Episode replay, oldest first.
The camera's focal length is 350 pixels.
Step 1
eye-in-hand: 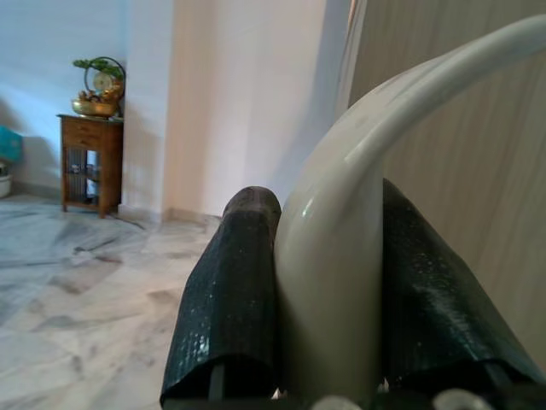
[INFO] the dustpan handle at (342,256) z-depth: 5.7 centimeters
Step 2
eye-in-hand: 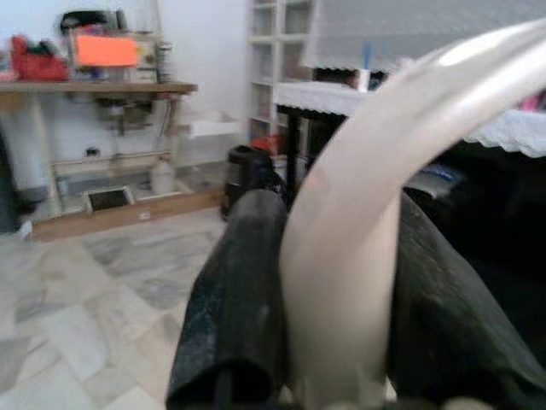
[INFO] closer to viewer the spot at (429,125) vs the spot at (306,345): the spot at (306,345)
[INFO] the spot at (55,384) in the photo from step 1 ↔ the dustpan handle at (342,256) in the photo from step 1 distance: 122.7 centimeters
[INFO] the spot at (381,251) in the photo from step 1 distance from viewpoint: 6.2 centimeters
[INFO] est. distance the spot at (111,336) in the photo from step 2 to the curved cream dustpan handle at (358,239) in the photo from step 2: 118.7 centimeters
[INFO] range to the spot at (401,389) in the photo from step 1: 7.2 centimeters
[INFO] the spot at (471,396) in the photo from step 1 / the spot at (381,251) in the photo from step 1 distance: 3.0 centimeters
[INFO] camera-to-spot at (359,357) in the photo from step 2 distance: 6.7 centimeters
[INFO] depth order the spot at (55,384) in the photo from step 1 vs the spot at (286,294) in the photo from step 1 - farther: the spot at (55,384) in the photo from step 1
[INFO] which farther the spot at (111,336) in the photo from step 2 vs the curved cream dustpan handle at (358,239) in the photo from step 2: the spot at (111,336) in the photo from step 2
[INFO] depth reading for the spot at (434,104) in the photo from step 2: 8.9 centimeters
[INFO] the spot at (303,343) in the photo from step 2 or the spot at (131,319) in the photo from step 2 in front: the spot at (303,343) in the photo from step 2
